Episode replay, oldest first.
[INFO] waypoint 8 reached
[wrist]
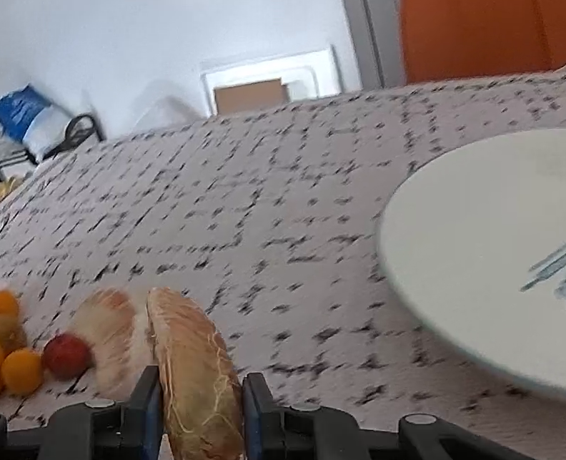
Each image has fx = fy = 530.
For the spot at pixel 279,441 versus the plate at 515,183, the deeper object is the plate at 515,183.
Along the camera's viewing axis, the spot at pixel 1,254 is 41.3 cm out.
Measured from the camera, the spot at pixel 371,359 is 22.8 cm away.
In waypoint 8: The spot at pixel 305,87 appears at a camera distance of 176.2 cm.
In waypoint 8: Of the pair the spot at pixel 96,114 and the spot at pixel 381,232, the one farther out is the spot at pixel 96,114.
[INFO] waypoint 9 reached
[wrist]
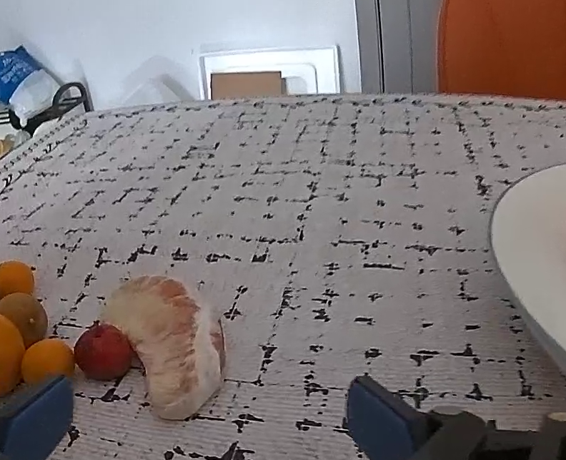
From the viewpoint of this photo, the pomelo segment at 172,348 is 21.2 cm away.
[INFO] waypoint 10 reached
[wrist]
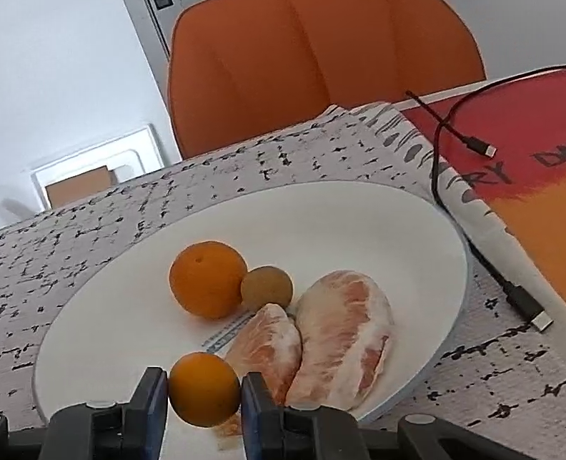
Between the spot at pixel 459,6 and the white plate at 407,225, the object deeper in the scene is the spot at pixel 459,6.
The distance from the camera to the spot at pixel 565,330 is 20.1 cm.
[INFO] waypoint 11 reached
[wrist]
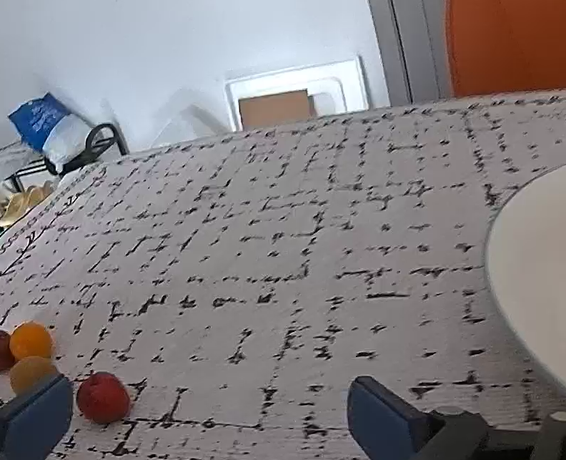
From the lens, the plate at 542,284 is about 21.4 cm away.
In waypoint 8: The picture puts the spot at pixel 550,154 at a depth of 28.7 cm.
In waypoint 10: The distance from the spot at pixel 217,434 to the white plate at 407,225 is 13.4 cm.
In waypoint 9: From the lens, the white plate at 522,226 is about 23.9 cm away.
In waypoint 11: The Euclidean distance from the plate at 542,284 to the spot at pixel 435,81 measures 156.5 cm.
